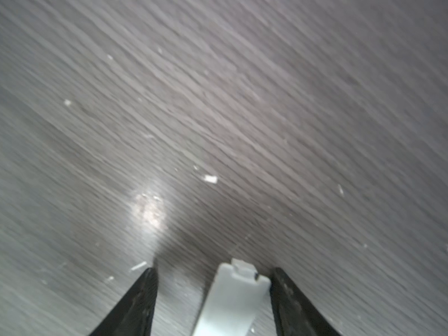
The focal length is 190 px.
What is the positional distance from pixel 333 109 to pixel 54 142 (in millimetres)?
128

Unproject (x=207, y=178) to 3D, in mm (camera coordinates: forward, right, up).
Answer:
(89, -8, -5)

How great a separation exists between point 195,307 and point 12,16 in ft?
0.499

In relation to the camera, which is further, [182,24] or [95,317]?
[95,317]

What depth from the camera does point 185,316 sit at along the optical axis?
100 mm

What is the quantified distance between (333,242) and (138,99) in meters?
0.113

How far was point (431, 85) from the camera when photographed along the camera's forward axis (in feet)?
0.280

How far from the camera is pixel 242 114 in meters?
0.085

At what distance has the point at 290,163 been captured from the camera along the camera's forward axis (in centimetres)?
8.9

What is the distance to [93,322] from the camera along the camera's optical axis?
3.91 inches

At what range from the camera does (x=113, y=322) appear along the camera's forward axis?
0.193 ft

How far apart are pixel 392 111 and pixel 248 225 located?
3.14 inches

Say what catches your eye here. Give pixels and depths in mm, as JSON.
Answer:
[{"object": "small white lid", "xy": [234, 300], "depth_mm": 98}]

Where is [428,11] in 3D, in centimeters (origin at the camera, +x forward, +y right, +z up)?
(8.1, 8.2, 5.9)

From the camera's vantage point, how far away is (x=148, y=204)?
0.295 ft

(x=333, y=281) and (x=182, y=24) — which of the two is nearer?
(x=182, y=24)

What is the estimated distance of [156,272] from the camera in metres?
0.095
